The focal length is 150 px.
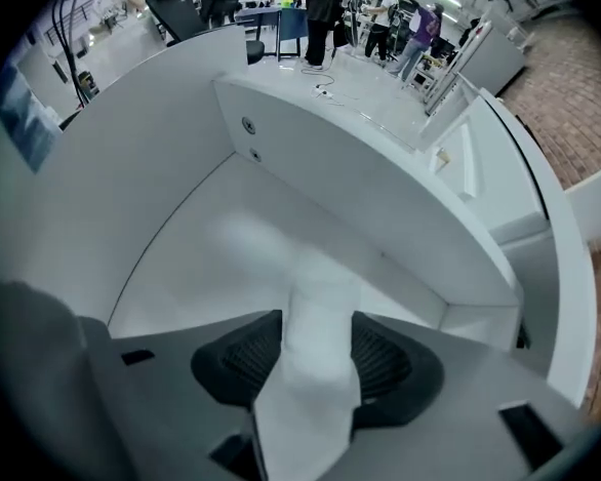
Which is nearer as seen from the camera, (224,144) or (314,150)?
(314,150)

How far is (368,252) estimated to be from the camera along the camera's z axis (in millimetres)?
126

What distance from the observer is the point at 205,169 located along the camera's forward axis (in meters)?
0.137

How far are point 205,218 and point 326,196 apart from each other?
11.0 centimetres

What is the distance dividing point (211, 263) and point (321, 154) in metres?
0.118

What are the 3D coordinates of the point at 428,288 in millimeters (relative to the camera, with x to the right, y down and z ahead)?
(122, 48, 118)

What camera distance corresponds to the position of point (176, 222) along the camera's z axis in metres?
0.130

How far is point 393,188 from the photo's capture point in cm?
7.2

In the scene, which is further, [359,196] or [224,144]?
[224,144]

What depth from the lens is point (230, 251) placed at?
12.4 centimetres

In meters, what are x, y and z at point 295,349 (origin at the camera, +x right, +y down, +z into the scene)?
(-0.005, 0.081, 0.102)

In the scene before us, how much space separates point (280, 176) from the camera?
138 millimetres

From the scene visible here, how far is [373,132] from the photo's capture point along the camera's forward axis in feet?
0.211

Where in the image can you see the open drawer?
[136, 177]

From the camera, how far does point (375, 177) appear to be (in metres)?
0.075

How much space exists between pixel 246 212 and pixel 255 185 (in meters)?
0.030

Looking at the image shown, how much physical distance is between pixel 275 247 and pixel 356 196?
0.074m

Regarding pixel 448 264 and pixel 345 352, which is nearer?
pixel 448 264
